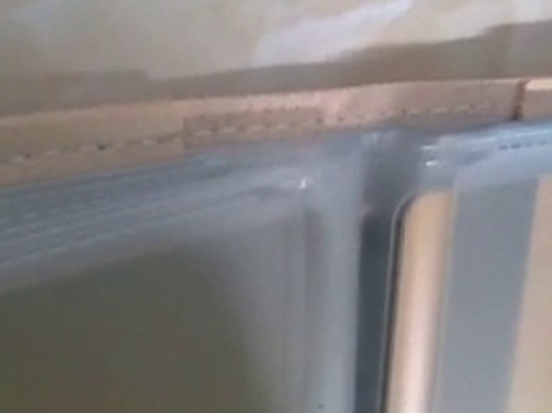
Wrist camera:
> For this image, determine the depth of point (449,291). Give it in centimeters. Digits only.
9.3
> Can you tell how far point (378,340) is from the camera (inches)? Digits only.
3.6
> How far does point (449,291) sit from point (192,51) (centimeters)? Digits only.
3.9
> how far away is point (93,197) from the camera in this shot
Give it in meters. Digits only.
0.070
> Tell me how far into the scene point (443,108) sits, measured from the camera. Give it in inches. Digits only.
3.9
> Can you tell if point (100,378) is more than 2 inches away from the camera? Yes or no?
Yes
